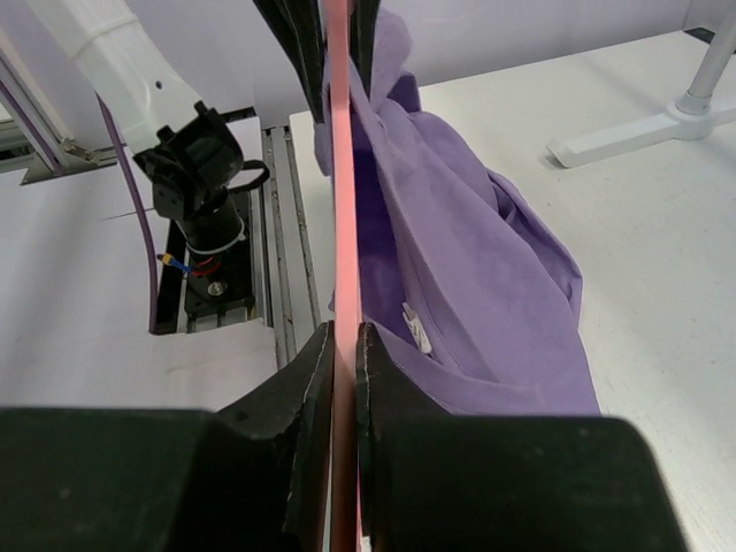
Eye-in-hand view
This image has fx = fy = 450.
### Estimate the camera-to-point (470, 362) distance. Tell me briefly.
From the viewpoint of this photo, point (470, 362) is 0.283 meters away.

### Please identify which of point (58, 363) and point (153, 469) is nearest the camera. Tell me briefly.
Between point (58, 363) and point (153, 469), the one more in the foreground is point (153, 469).

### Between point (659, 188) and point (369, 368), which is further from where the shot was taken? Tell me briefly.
Of point (369, 368) and point (659, 188), the one farther from the camera is point (659, 188).

